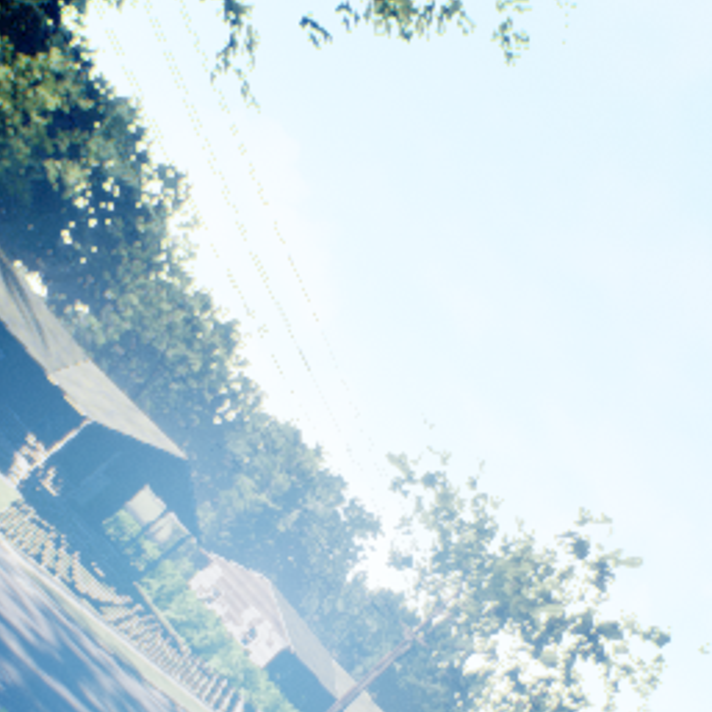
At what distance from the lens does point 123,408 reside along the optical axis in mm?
44473

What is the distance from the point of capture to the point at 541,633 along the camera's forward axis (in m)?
51.3

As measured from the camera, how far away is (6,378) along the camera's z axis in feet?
137

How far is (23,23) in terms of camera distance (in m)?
81.3

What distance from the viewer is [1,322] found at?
39.1 metres

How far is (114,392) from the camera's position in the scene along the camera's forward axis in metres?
46.8

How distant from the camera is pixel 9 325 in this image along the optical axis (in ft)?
130

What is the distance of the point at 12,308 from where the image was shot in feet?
135

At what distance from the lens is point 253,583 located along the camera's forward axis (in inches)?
2542
